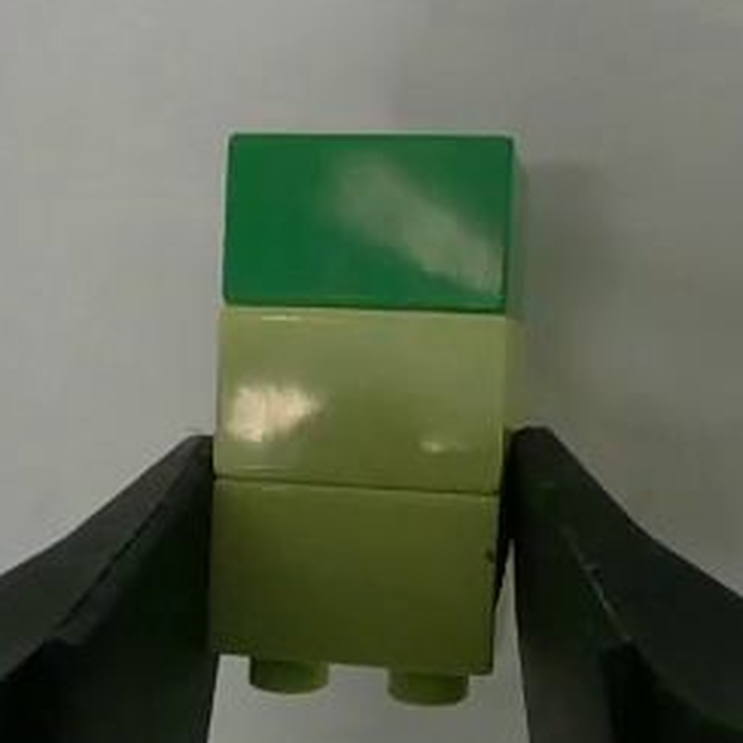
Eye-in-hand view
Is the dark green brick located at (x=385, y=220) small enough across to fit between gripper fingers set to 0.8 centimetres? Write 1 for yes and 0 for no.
0
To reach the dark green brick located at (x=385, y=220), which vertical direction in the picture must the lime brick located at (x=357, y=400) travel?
up
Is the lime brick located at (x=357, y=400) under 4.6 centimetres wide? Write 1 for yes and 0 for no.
1
